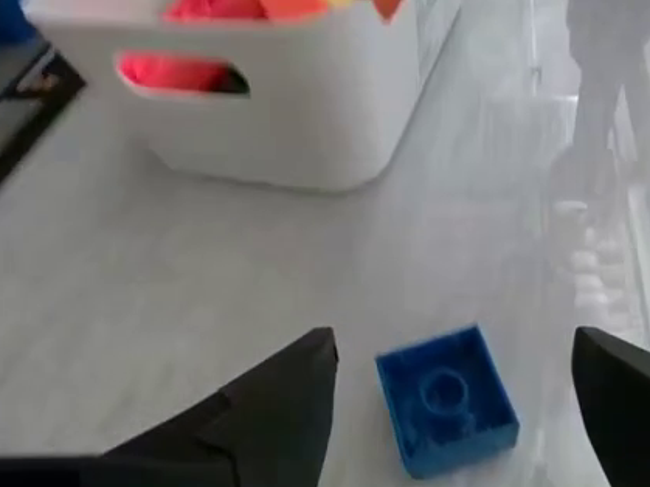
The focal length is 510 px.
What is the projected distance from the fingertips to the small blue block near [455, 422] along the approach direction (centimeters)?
2.0
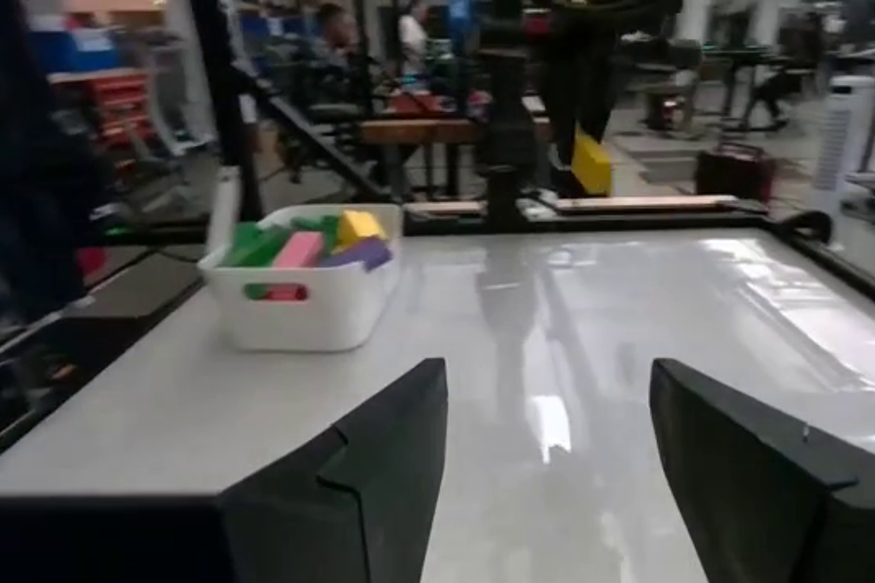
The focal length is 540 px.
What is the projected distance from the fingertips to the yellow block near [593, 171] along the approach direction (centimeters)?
33.0
